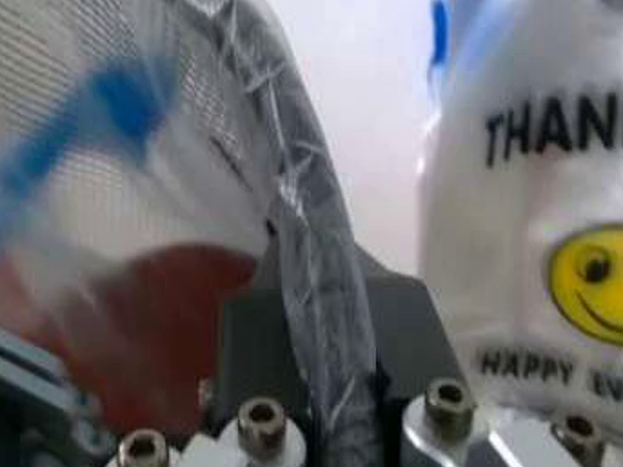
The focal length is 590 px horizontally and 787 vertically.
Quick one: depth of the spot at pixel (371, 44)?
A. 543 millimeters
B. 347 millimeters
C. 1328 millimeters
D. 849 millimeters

A

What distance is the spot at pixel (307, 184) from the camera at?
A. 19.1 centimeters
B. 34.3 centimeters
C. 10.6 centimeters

C

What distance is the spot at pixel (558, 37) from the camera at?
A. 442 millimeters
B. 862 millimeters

A

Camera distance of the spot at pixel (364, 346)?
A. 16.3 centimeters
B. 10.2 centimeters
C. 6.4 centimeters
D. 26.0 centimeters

B

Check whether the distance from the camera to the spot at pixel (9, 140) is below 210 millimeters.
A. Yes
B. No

A

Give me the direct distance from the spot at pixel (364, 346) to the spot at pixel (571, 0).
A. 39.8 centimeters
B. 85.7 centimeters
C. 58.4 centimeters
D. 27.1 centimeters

A

